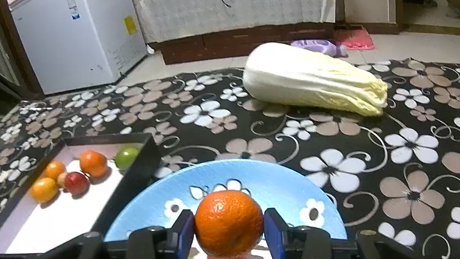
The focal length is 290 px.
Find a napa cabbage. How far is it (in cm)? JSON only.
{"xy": [313, 81], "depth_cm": 36.5}
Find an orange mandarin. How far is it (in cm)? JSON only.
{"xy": [228, 222], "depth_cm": 13.2}
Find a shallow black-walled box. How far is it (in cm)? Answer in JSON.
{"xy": [147, 154], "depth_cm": 34.1}
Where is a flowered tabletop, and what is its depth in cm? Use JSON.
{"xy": [439, 154], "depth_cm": 28.0}
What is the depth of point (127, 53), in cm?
203.0
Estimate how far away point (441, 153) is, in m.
0.280
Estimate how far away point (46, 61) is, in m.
1.900
